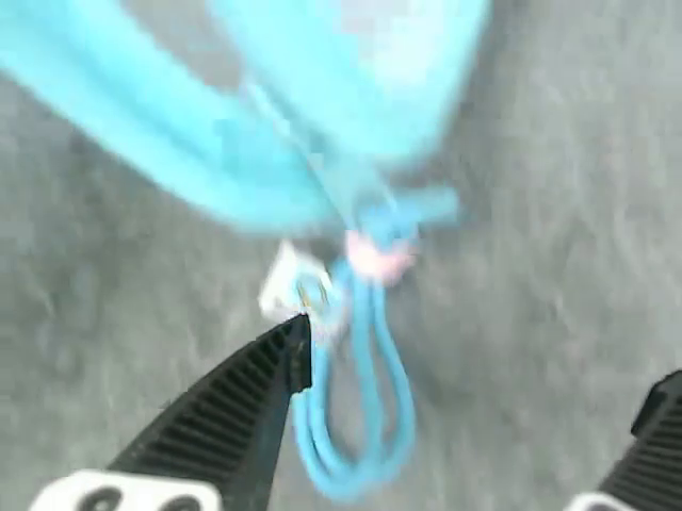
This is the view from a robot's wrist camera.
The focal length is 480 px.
Which is farther from the spot the photo was taken from, the spot at pixel (493,234) or the spot at pixel (278,401)?
spot at pixel (493,234)
Which is the more distant of the spot at pixel (431,147) and the spot at pixel (98,493)?
spot at pixel (431,147)
What is the direct line distance between the spot at pixel (278,401) and the spot at pixel (431,147) in centimetres? Just the number.
11.5
